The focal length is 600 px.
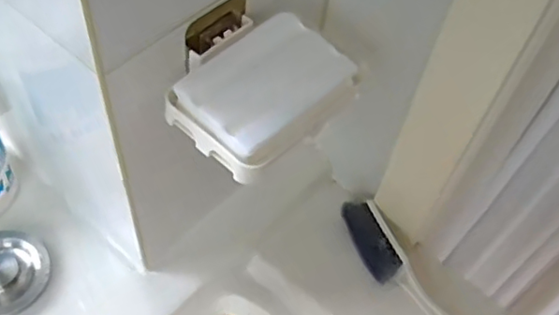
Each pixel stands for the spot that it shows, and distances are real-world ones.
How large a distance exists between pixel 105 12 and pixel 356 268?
0.359 metres

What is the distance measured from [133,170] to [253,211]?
0.433ft

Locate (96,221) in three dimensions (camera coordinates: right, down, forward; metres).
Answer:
(-0.177, 0.062, 0.567)

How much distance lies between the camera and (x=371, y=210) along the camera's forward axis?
23.45 inches

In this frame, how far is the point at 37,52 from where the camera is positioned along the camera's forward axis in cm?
52.1

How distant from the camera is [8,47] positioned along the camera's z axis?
51.1cm

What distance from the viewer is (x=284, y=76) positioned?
0.391 meters

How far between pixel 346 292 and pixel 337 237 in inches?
2.35

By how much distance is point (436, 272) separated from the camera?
598 mm

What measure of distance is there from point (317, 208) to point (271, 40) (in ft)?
0.904

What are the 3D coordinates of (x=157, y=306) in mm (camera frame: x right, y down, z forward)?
(-110, 134, 527)

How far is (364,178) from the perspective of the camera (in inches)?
25.88

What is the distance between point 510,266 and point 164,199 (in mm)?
564

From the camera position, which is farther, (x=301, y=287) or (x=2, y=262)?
(x=301, y=287)

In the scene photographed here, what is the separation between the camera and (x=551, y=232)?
0.834 meters

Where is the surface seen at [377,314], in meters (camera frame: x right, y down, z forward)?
(0.104, 0.166, 0.624)

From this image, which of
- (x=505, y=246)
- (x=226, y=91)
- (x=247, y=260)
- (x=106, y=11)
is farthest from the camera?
(x=505, y=246)

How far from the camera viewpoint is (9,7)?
501 millimetres

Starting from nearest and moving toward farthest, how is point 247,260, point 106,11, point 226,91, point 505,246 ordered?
point 226,91 → point 106,11 → point 247,260 → point 505,246

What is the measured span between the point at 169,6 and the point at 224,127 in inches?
8.13

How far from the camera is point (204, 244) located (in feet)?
1.878

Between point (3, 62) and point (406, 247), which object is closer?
point (3, 62)

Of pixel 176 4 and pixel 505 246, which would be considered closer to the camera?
pixel 176 4
